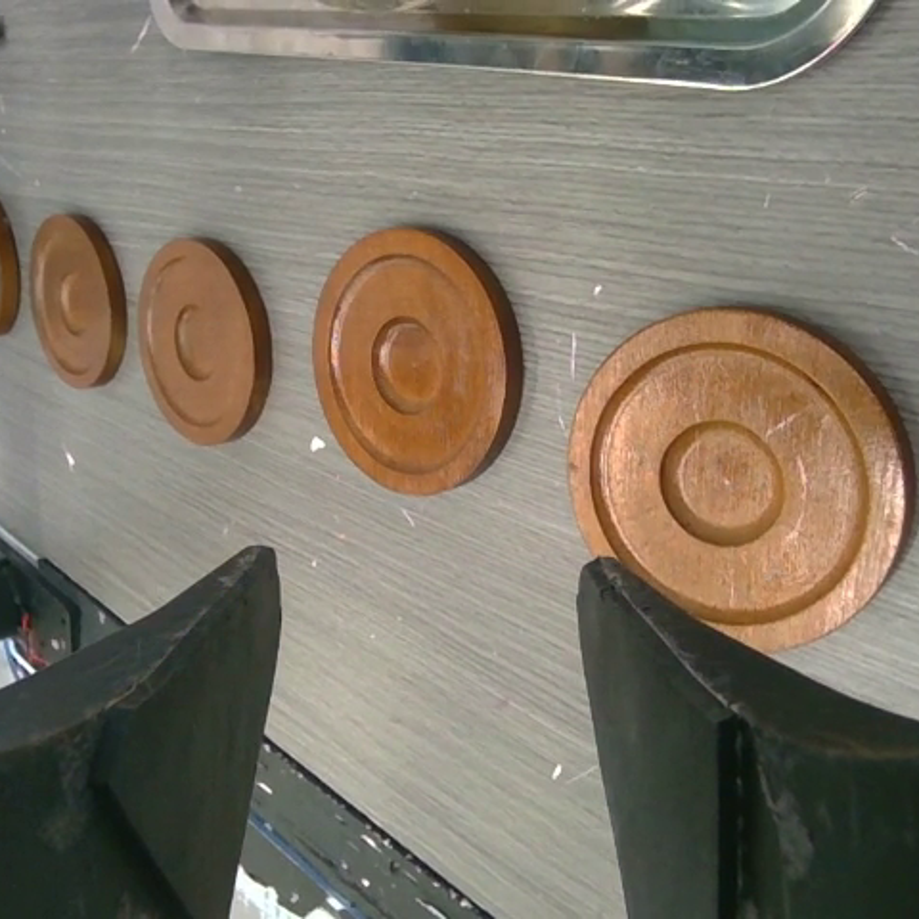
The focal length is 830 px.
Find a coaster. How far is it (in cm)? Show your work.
Position in the image: (738, 448)
Endpoints: (596, 375), (893, 562)
Size in the image = √((893 − 596)² + (562 − 375)²) = 351 px
True size ≈ 10.6 cm
Depth = focal length × true size / size in the image = 830 × 10.6 / 351 = 25.1 cm
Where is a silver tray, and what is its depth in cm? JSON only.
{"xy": [694, 43], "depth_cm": 24.5}
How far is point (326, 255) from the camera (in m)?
0.373
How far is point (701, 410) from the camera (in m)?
0.262
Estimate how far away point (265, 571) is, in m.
0.136
